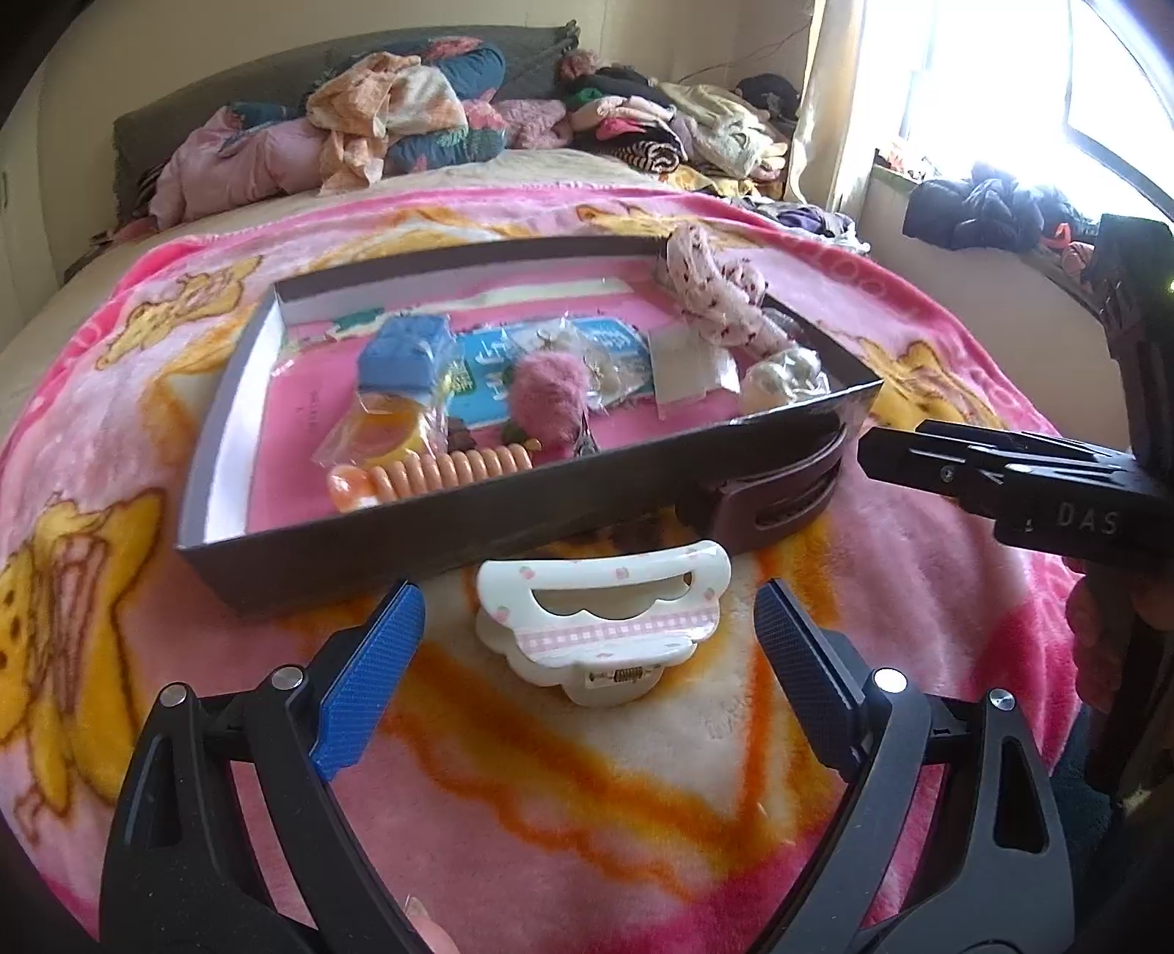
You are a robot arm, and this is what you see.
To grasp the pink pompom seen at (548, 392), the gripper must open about 2.9 cm.
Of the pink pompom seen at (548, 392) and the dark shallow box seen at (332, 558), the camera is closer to the dark shallow box.
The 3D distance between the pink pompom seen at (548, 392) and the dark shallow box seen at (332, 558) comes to 9.5 cm.
